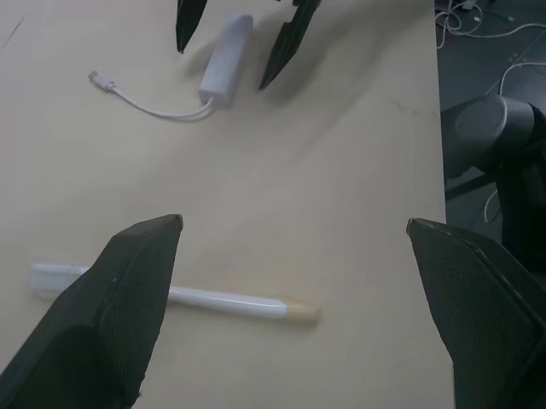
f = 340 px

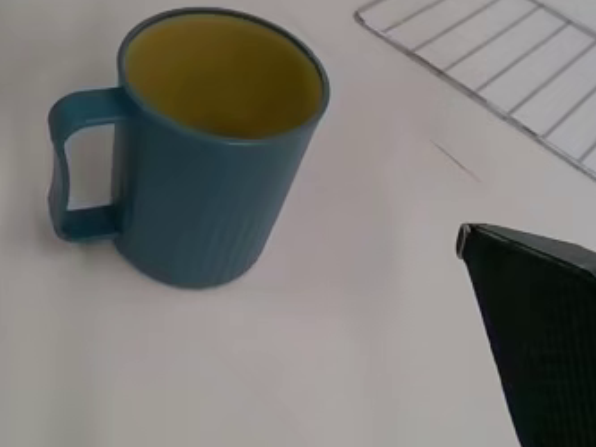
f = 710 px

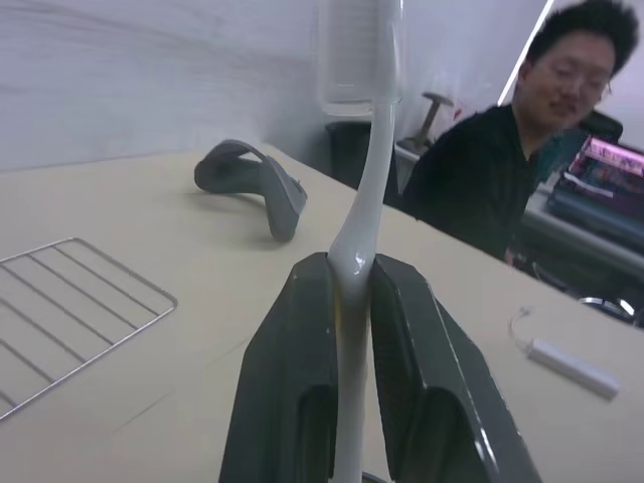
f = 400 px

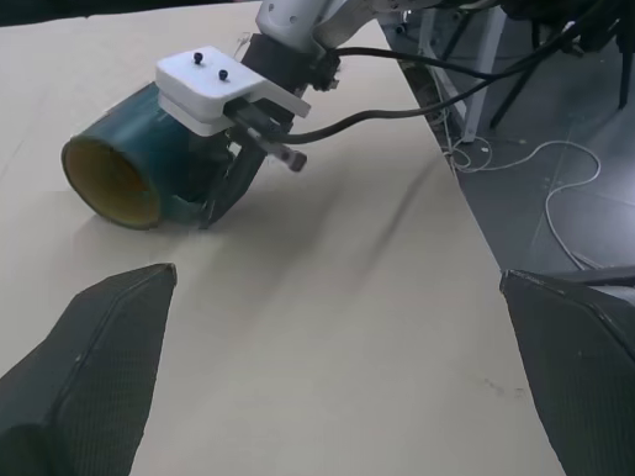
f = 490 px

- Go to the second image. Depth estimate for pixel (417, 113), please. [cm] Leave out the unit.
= 43.3
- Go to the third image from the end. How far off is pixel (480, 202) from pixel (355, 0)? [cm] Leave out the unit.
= 18.7
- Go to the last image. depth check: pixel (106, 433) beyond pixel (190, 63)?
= No.
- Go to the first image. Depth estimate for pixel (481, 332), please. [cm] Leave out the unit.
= 6.8
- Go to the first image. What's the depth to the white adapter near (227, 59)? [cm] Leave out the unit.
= 29.7
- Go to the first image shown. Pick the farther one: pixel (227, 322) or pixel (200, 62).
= pixel (200, 62)
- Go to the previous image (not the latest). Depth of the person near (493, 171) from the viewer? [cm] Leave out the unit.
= 88.0
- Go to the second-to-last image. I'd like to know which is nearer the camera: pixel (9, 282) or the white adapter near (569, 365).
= pixel (9, 282)
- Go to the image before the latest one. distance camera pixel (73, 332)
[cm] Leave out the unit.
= 31.1
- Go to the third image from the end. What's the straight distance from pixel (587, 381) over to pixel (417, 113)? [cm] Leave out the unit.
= 36.5
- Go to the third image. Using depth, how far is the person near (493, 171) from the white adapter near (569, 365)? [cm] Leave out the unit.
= 53.5
